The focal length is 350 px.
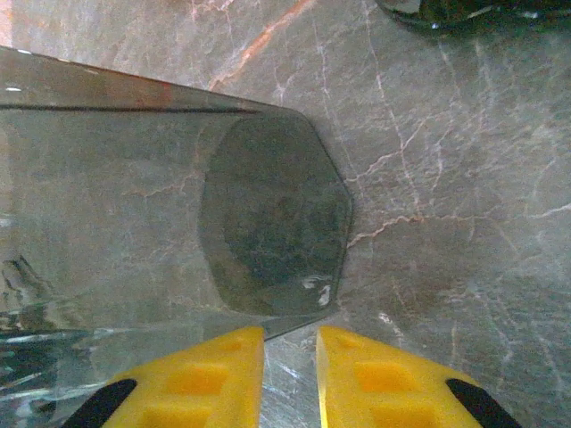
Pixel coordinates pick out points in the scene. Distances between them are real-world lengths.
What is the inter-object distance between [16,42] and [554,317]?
0.63 meters

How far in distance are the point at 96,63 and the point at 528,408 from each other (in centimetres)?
31.8

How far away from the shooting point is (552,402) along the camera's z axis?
77 mm

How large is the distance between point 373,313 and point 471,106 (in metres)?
0.06

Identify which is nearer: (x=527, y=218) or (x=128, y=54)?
(x=527, y=218)

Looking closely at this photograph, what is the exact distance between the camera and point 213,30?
6.29 inches

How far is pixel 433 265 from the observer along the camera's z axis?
0.09 metres

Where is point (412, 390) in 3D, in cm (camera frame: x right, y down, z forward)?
(2.2, 3.3, 6.3)

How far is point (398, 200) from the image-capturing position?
10.1 cm

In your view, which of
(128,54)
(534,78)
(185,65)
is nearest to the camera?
(534,78)

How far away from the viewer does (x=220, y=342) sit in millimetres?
79

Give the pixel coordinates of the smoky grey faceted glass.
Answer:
(268, 223)

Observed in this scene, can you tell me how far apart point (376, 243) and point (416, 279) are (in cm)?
1.6

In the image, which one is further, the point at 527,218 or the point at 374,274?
the point at 374,274

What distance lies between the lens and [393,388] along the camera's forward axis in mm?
71

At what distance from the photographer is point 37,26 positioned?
38.8 centimetres

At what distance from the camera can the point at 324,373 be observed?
0.256 ft

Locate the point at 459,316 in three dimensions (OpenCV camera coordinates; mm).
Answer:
(44, 27, 90)
